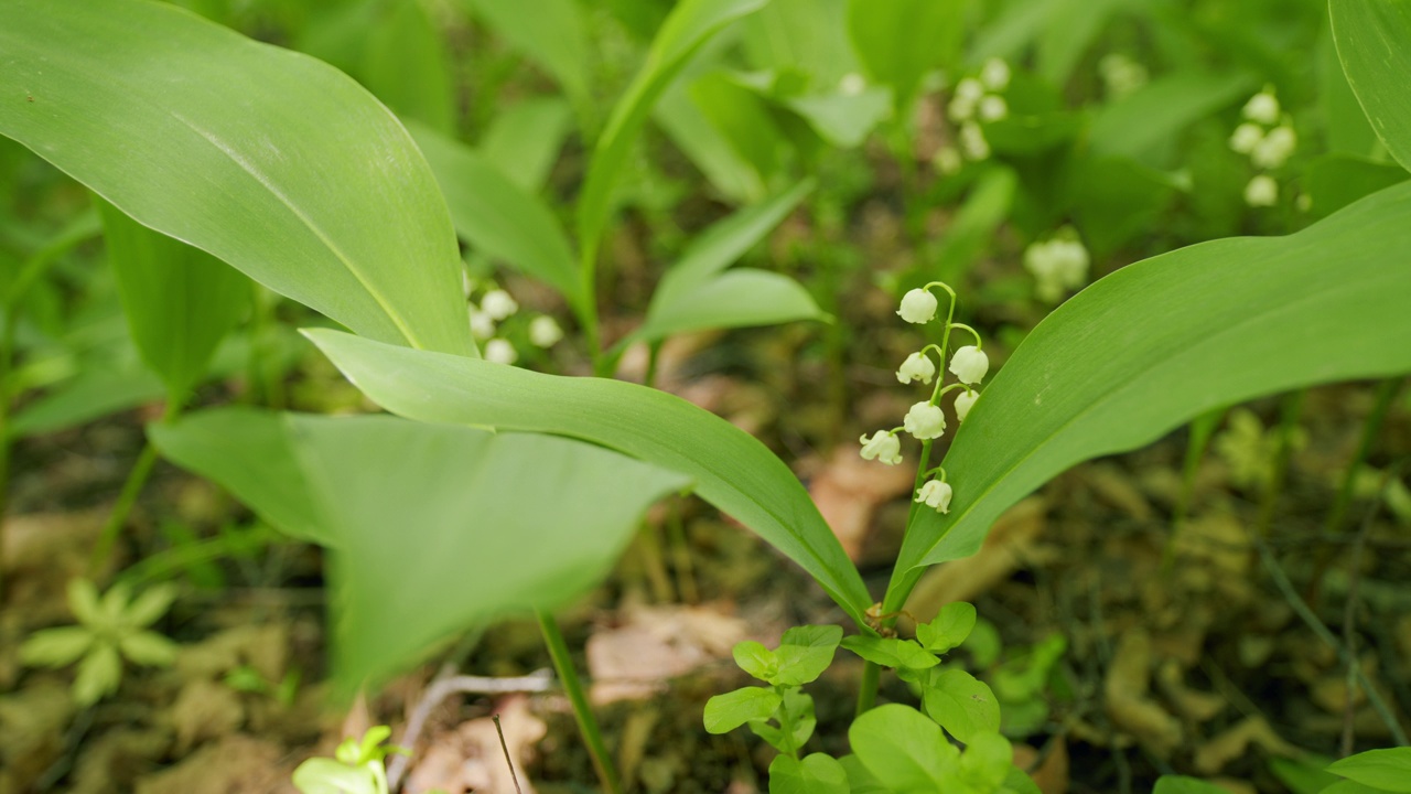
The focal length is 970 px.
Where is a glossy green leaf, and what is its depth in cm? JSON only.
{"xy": [611, 428], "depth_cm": 18.5}
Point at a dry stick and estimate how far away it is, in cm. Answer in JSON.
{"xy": [452, 689], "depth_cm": 29.8}
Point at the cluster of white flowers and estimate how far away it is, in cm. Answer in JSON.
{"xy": [928, 408], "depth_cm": 21.1}
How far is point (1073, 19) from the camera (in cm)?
44.6
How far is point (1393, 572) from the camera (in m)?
0.34
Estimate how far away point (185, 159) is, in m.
0.22
